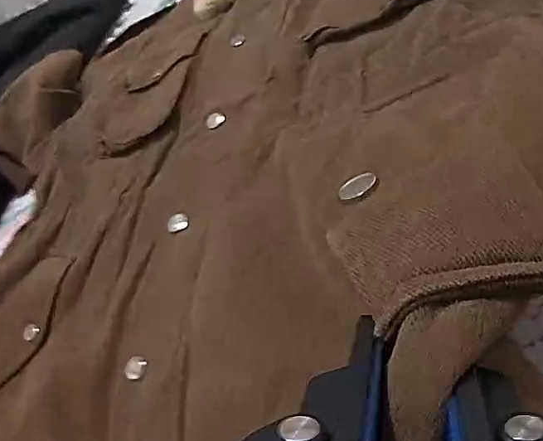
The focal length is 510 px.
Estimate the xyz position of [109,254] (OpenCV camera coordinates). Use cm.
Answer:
(-12.8, 2.7, 38.4)

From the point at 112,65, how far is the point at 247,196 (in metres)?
0.421

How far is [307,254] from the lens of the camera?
0.788ft

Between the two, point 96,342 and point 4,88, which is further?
point 4,88

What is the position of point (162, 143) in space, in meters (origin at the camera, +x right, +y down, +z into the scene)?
(-0.098, -0.064, 0.439)

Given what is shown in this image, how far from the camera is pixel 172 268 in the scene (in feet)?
1.061

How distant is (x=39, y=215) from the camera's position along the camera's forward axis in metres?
0.500

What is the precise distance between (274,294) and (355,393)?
0.152m

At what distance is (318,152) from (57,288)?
0.257 m

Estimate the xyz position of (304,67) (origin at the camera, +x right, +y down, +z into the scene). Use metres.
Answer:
(0.022, -0.113, 0.369)

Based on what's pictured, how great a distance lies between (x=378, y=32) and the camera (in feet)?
1.096

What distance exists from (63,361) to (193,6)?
0.434 m

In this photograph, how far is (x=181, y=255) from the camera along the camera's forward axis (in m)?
0.325

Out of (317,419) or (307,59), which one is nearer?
(317,419)

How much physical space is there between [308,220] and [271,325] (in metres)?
0.056

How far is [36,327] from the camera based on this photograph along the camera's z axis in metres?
0.383

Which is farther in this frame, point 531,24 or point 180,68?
point 180,68

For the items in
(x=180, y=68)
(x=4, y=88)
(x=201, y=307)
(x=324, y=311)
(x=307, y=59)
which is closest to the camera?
(x=324, y=311)

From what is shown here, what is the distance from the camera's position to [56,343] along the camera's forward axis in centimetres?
36.1

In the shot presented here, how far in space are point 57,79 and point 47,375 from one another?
43.7cm

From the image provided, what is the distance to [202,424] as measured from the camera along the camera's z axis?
0.233m

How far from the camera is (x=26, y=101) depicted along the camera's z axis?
2.028 feet

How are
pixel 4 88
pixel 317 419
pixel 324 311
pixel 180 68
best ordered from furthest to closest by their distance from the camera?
pixel 4 88, pixel 180 68, pixel 324 311, pixel 317 419
